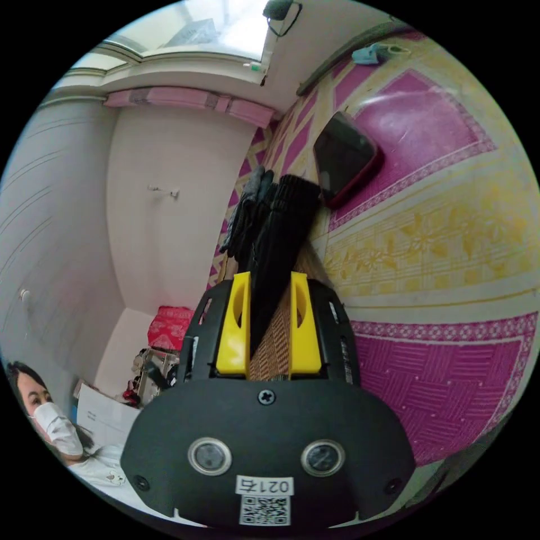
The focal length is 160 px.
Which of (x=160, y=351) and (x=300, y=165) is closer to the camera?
(x=300, y=165)

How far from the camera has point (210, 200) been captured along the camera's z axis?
2188mm

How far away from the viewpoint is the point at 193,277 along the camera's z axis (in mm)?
3032

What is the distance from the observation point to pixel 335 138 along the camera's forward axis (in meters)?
0.192

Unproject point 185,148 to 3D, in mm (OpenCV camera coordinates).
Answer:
(-1185, -1806, 1687)

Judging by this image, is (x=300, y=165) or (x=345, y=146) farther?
(x=300, y=165)

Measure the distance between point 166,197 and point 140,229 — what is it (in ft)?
2.725

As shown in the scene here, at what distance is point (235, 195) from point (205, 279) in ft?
5.884

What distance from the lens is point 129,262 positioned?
2606mm

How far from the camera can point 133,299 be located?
321.3cm

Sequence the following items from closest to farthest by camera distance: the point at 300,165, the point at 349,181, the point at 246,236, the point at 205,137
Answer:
the point at 349,181 < the point at 300,165 < the point at 246,236 < the point at 205,137

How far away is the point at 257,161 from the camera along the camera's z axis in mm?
1828

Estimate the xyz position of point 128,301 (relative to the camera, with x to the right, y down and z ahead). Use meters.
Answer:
(-3.735, 0.764, 3.246)

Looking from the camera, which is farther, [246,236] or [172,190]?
[172,190]

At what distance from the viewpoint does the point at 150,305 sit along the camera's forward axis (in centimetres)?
339.5

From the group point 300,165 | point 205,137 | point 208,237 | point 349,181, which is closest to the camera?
point 349,181

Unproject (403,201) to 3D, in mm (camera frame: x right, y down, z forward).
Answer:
(122, -64, 103)

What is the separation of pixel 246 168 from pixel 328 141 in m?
2.114

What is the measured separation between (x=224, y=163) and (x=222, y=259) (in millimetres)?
1546

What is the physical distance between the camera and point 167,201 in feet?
6.838

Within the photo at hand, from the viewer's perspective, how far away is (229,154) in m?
1.844

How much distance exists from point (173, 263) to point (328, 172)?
322.4cm

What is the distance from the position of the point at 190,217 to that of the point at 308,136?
2444 millimetres
